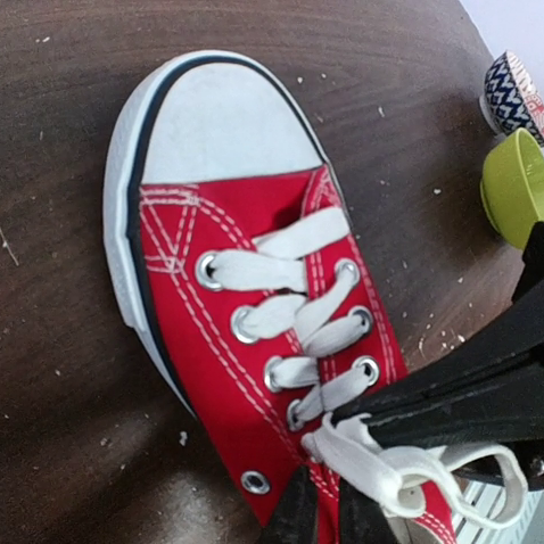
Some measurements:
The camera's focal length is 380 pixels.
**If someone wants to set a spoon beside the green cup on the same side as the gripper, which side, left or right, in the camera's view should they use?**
Left

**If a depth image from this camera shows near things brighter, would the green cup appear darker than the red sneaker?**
Yes

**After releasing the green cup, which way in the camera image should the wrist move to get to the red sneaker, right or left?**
Left

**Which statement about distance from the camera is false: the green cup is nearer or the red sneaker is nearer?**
The green cup is nearer

